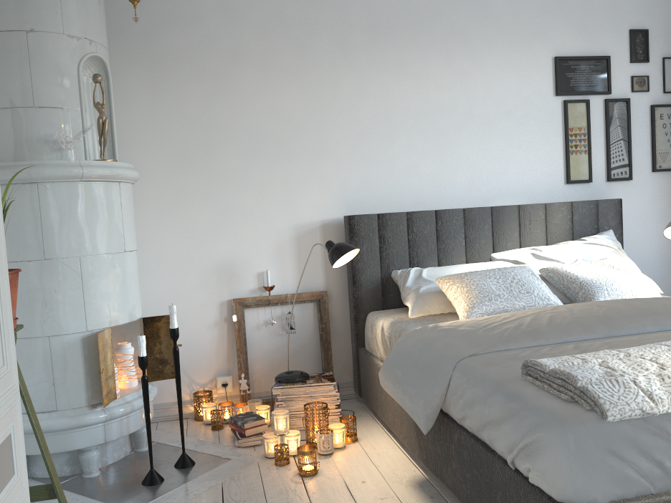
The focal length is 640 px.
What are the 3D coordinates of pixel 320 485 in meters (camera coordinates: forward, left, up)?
(2.49, 0.06, -0.92)

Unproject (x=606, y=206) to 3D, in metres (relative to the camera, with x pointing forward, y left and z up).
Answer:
(3.77, -1.60, 0.26)

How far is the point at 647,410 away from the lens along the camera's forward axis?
61.2 inches

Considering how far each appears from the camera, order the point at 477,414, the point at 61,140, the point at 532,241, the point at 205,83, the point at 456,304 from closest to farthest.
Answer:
1. the point at 477,414
2. the point at 61,140
3. the point at 456,304
4. the point at 205,83
5. the point at 532,241

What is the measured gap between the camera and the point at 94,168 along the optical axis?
2642 mm

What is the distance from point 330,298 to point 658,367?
2105 mm

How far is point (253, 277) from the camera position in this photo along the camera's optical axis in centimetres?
352

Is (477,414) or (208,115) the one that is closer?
(477,414)

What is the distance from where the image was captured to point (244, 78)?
137 inches

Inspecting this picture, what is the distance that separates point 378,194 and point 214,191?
93 centimetres

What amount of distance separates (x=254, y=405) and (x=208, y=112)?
62.4 inches

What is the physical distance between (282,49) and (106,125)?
3.80 ft

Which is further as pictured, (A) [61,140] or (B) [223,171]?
(B) [223,171]

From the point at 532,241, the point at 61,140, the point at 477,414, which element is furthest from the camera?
the point at 532,241

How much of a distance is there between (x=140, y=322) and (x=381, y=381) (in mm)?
1181

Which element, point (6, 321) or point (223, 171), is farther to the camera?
point (223, 171)

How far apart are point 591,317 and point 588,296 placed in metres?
0.60

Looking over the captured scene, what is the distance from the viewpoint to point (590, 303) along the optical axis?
2691 millimetres

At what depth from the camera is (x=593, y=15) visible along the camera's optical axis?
388cm

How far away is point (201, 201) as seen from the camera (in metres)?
3.45

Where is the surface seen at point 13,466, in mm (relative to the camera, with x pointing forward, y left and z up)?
(1089, 556, -372)

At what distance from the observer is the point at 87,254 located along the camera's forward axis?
2.66 metres

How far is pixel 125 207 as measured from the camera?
9.33 feet
